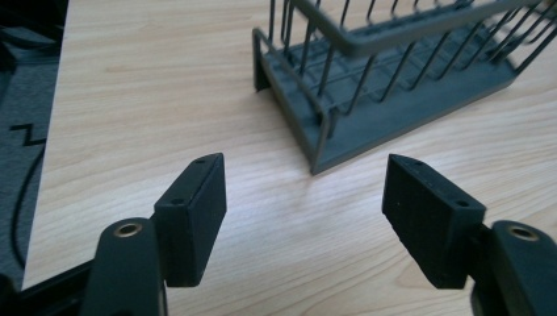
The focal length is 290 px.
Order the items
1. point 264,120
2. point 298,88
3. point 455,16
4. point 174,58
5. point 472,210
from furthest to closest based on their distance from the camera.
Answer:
point 174,58
point 264,120
point 298,88
point 455,16
point 472,210

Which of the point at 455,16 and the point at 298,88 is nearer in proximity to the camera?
the point at 455,16

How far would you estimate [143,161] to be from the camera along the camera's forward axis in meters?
0.198

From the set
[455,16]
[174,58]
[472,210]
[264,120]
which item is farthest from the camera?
[174,58]

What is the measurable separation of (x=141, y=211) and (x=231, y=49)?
0.174 metres

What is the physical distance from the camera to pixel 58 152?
196mm

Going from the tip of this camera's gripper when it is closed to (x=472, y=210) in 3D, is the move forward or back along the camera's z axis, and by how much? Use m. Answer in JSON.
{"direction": "back", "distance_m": 0.045}

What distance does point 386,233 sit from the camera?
18.5 centimetres

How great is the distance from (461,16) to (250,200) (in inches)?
6.49

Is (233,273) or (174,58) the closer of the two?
(233,273)

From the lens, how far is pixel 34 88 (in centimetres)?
104.1

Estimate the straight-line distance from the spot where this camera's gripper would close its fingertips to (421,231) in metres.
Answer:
0.047

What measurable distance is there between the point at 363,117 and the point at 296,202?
8.1 centimetres

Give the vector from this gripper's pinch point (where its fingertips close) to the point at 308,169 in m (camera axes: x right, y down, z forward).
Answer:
(0.012, 0.000, 0.093)

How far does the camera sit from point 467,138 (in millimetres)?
236

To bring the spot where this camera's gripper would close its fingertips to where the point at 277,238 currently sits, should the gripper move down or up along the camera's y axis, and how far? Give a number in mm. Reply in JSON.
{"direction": "down", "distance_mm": 42}

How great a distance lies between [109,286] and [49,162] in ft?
0.614

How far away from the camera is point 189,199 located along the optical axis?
0.073 m

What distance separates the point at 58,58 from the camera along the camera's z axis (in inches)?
44.57

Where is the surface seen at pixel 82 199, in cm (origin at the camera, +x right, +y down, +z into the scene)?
(-12.4, 2.6, 17.9)

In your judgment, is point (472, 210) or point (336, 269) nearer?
point (472, 210)

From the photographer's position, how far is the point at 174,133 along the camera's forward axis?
0.213 meters

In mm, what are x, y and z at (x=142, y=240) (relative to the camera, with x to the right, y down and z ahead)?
(-30, 18, 63)

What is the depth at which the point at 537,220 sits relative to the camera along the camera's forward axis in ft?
0.659

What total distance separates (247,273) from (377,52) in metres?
0.135

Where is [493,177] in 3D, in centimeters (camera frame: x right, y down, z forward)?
(16.5, 1.4, 21.8)

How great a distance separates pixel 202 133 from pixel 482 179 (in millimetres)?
215
